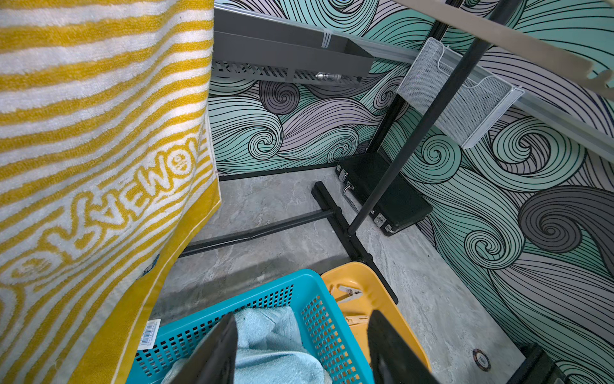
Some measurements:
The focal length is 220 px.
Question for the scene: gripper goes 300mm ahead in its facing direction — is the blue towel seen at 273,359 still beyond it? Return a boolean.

false

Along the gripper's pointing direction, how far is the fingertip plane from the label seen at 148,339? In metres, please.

Estimated 0.116m.

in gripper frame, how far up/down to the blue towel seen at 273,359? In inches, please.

Shift 10.5in down.

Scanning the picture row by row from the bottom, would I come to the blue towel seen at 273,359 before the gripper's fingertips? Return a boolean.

True.

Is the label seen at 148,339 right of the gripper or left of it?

The answer is left.

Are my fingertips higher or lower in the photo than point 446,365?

In the photo, the fingertips appear higher than point 446,365.

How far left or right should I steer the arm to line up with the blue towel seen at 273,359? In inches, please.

1.7in to the left or so.

